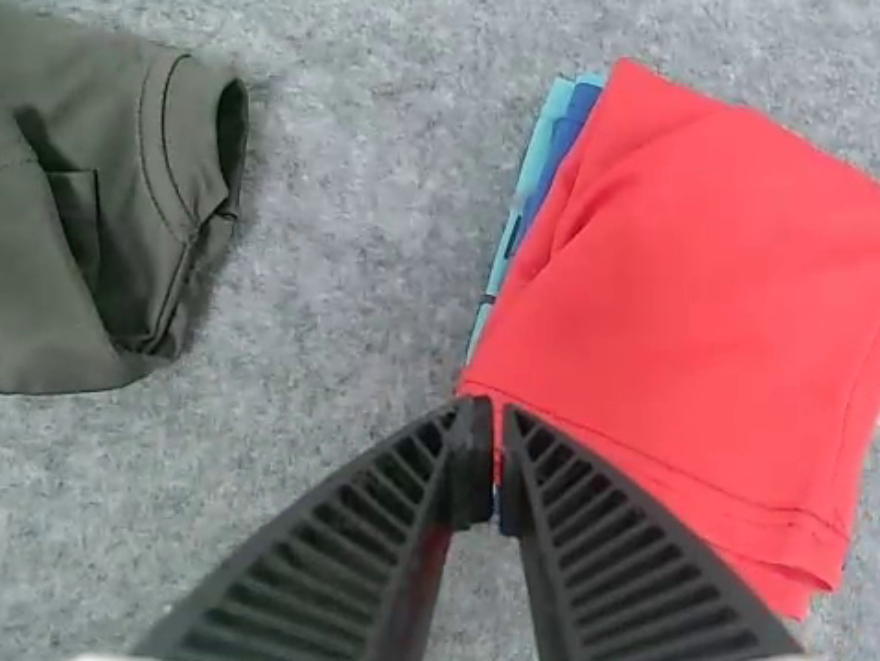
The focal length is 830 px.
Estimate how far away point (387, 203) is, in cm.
33.0
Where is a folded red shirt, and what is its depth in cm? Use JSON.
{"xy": [717, 306], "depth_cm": 30.0}
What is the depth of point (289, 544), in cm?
9.5
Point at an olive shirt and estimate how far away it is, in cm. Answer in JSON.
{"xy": [54, 212], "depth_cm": 28.7}
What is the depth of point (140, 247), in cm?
29.5
